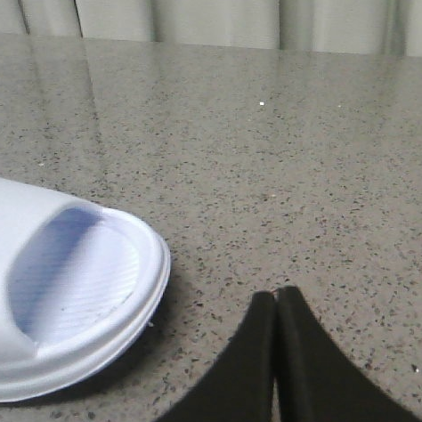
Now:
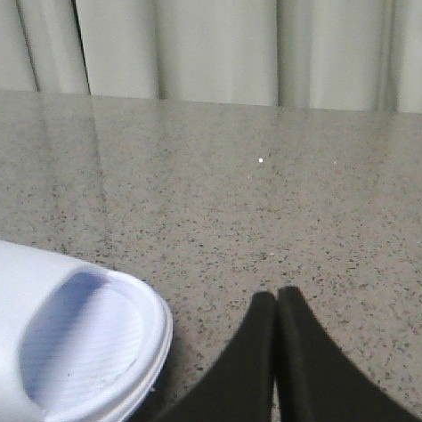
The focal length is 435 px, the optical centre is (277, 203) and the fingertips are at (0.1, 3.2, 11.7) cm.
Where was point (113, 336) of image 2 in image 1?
[108, 272]
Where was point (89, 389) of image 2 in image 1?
[83, 322]
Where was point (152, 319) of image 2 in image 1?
[149, 256]
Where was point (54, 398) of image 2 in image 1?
[47, 331]
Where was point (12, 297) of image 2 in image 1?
out of view
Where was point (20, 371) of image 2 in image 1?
[10, 304]
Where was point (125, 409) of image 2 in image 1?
[122, 342]
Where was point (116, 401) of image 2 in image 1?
[111, 334]
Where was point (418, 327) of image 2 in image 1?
out of view
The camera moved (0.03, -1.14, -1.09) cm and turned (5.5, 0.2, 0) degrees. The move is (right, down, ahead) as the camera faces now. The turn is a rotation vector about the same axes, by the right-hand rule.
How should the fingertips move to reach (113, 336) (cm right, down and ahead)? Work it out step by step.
In image 1: (108, 272)
Lens distortion: small
With the camera's turn undone = (108, 272) rotated by (-5.5, -0.2, 0) degrees = (103, 316)
Disparity in y = 316 − 336 = -20 px
Pixels from centre = 316 − 203 = 113 px
Depth = (focal length × move down − pixels from centre × move ahead) / disparity = (435 × (-1.14) − 113 × (-1.09)) / (-20) = (-495.9 − (-123.17)) / (-20) = -372.73 / (-20) = 18.6 cm
Right of the camera = (x − centre x) × depth / focal length = (113 − 277) × 18.6 / 435 = -7.0 cm
Down from the camera = (y − centre y) × depth / focal length = (336 − 203) × 18.6 / 435 = 5.7 cm
Offset = (right, down, depth) − fingertips = (-7.0, 5.7, 18.6) − (0.1, 3.2, 11.7) = (-7.1, 2.5, 6.9) cm
Is that point where the fingertips would close? no
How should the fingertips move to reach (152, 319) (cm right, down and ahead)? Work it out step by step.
In image 1: (149, 256)
Lens distortion: small
With the camera's turn undone = (149, 256) rotated by (-5.5, -0.2, 0) degrees = (145, 299)
Disparity in y = 299 − 319 = -20 px
Pixels from centre = 299 − 203 = 96 px
Depth = (focal length × move down − pixels from centre × move ahead) / disparity = (435 × (-1.14) − 96 × (-1.09)) / (-20) = (-495.9 − (-104.64)) / (-20) = -391.26 / (-20) = 19.6 cm
Right of the camera = (x − centre x) × depth / focal length = (152 − 277) × 19.6 / 435 = -5.6 cm
Down from the camera = (y − centre y) × depth / focal length = (319 − 203) × 19.6 / 435 = 5.2 cm
Offset = (right, down, depth) − fingertips = (-5.6, 5.2, 19.6) − (0.1, 3.2, 11.7) = (-5.7, 2.0, 7.9) cm
Is that point where the fingertips would close? no
